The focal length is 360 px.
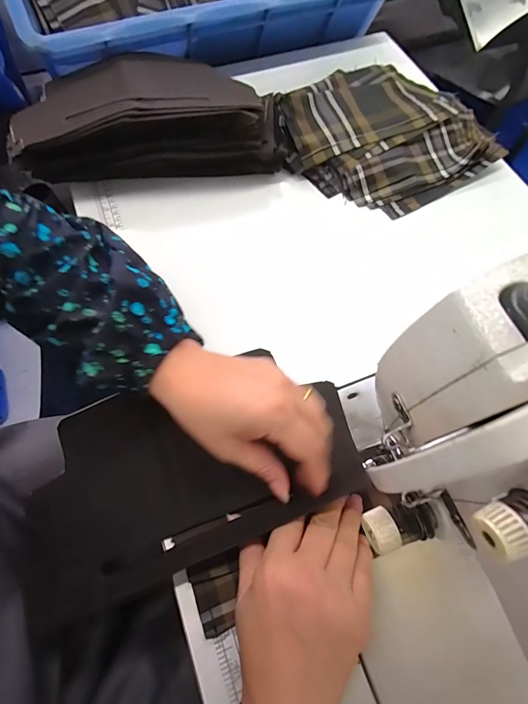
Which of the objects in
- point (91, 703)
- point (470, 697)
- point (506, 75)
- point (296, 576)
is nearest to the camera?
point (296, 576)

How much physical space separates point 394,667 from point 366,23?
2.691ft

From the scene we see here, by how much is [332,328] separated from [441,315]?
336 millimetres

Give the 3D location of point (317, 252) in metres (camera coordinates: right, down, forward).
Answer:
(0.069, -0.127, 0.459)

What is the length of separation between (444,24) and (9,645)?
217.9 cm

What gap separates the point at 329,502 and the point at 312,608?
7.6 cm

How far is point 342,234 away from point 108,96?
309 millimetres

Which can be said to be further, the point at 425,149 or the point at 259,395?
the point at 425,149

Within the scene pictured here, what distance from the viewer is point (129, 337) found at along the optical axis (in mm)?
246

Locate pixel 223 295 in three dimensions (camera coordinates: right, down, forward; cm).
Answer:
(-5.4, -7.6, 48.1)

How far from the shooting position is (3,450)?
445 mm

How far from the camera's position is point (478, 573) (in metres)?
0.282

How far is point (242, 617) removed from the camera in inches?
9.47

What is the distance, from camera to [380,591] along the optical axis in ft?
0.917

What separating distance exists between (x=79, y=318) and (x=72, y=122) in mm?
260

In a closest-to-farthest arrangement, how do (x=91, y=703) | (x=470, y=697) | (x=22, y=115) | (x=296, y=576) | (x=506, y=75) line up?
1. (x=296, y=576)
2. (x=470, y=697)
3. (x=91, y=703)
4. (x=22, y=115)
5. (x=506, y=75)

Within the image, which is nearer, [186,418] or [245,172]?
[186,418]

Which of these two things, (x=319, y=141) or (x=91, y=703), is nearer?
(x=91, y=703)

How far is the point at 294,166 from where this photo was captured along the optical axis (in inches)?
17.56

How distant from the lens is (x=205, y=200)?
1.442 feet

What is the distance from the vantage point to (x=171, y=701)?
1.198 feet

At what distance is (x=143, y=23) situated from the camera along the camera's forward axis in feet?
1.450

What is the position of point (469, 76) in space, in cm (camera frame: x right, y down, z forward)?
(65.0, -87.3, 113.8)
